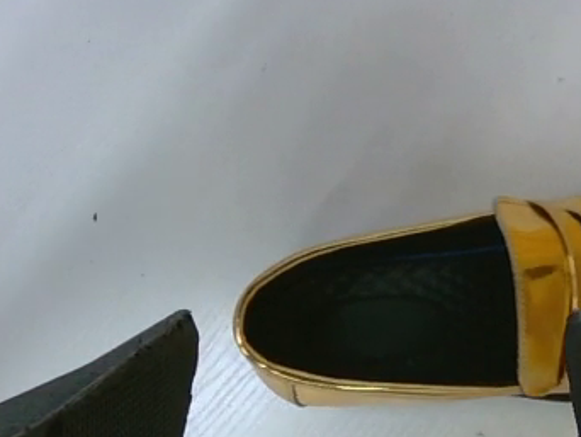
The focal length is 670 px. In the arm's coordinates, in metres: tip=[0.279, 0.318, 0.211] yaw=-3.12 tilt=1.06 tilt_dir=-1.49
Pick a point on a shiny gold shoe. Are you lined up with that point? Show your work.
Shiny gold shoe: at (447, 310)
Where the gripper would land, going straight down: (422, 346)
Offset right in the image ≈ 0.014 m
Offset up in the image ≈ 0.014 m
Image right, in the arm's axes = (cos(yaw), sin(yaw)) = (cos(-3.12), sin(-3.12)) = (-1.000, -0.022)
Image up, in the arm's axes = (-sin(yaw), cos(yaw)) = (0.022, -1.000)
Move = offset right × image right + offset up × image up = 0.014 × (-1.000, -0.022) + 0.014 × (0.022, -1.000) = (-0.014, -0.014) m
Goal = tip + move = (0.279, 0.318) + (-0.014, -0.014) = (0.265, 0.304) m
Distance to move = √((-0.014)² + (-0.014)²) = 0.01980 m
Lined up (within 0.02 m)? 0.01980 < 0.02, so yes
